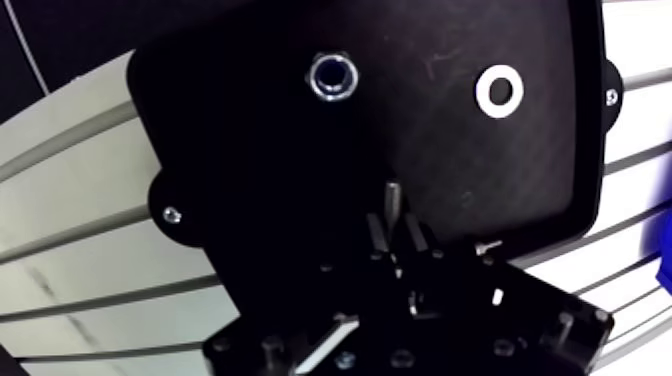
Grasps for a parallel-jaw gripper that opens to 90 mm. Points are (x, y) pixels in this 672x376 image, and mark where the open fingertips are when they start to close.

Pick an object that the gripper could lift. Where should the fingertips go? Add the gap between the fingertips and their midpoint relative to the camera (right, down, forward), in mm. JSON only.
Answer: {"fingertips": [[285, 98], [379, 50]], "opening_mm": 41, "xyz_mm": [4, -46, 143]}

